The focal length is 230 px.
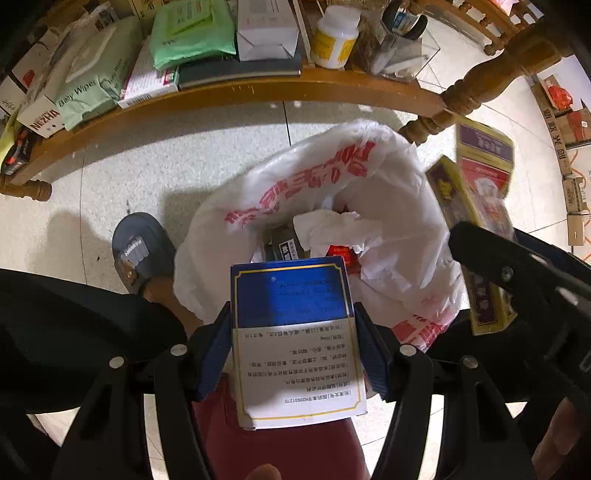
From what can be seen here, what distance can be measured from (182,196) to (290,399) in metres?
0.388

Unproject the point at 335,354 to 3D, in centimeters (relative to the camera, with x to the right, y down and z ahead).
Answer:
(1.9, 4.9, 9.5)

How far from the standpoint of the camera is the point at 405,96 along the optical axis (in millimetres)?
243

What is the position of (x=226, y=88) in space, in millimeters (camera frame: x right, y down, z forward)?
(-80, -192, 215)

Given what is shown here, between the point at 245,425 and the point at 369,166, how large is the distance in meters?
0.246

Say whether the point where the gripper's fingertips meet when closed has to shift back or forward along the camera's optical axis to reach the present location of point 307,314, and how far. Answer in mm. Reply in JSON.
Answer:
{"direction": "back", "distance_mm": 27}

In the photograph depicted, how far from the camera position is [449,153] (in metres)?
0.443

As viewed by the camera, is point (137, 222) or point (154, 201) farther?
point (154, 201)

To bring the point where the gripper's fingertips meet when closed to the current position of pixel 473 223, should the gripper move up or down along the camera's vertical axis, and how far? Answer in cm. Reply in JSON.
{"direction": "up", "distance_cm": 4.6}

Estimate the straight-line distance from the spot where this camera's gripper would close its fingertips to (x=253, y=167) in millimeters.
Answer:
106

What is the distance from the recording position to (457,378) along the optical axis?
0.056 metres

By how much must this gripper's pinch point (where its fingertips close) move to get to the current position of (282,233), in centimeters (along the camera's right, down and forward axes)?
(-1.6, -5.6, 19.3)

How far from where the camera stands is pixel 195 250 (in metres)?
0.161

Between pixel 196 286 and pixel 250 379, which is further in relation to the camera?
pixel 196 286

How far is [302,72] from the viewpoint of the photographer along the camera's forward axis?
8.55 inches

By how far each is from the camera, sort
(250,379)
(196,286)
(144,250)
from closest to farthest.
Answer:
1. (250,379)
2. (196,286)
3. (144,250)

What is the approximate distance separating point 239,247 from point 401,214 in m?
0.177

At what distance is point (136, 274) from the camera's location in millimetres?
279

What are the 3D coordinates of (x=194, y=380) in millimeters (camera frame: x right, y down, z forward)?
(-34, 45, 62)

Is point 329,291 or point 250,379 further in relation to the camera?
point 329,291

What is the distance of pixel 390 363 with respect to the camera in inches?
2.71

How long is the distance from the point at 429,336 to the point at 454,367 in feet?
0.493

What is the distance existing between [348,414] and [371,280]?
242mm

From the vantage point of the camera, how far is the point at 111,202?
351 millimetres

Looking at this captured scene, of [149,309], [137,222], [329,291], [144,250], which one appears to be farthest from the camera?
[137,222]

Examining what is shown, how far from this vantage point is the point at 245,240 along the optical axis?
25.4 cm

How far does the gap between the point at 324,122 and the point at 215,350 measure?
0.446 meters
